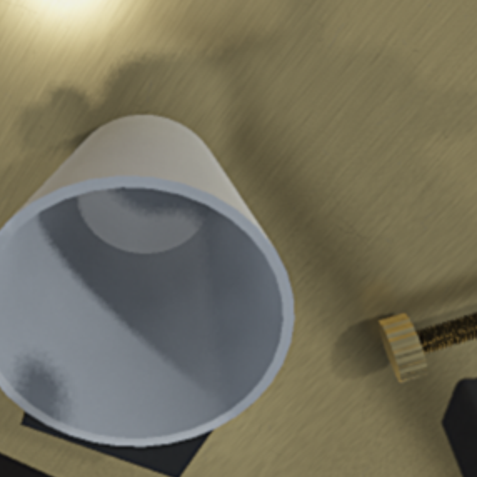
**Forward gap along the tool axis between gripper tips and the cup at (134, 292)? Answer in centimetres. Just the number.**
12.2

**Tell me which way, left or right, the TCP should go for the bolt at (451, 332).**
right

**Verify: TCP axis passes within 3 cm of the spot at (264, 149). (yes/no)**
no

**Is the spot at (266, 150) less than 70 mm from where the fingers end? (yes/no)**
no

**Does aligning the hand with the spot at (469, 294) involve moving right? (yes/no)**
yes

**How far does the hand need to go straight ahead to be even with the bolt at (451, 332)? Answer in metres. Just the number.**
0.126

